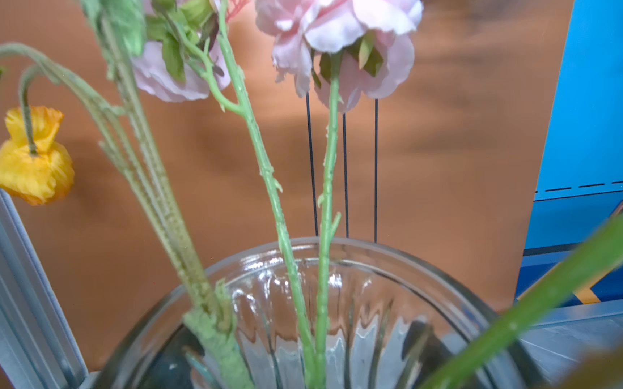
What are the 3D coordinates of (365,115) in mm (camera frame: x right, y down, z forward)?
(57, -79, 263)

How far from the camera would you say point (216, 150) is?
0.837 feet

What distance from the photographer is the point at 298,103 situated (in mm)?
252

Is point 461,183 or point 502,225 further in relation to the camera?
point 502,225

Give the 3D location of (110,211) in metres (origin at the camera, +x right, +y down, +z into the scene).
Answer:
(-0.221, 0.018, 0.259)

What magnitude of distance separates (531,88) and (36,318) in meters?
0.609

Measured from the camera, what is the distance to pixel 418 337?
89 mm

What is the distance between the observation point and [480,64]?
0.262 meters

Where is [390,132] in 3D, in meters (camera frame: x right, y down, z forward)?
(0.087, -0.063, 0.271)

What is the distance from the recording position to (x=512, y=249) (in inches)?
13.16

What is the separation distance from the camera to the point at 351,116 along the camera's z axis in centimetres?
26.1

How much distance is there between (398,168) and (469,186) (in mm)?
95

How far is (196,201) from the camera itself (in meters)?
0.267

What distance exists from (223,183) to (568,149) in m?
0.409

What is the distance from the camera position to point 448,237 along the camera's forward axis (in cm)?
31.7

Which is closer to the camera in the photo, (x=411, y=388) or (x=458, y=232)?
(x=411, y=388)

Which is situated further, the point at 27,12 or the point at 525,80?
the point at 525,80

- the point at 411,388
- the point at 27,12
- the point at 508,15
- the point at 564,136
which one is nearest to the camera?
the point at 411,388

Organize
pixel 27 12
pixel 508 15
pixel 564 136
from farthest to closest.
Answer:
pixel 564 136 > pixel 508 15 > pixel 27 12

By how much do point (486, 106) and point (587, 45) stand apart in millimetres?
115

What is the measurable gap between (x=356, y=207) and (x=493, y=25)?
8.66 inches

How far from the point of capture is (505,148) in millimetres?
292

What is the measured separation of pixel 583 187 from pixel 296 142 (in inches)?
14.46
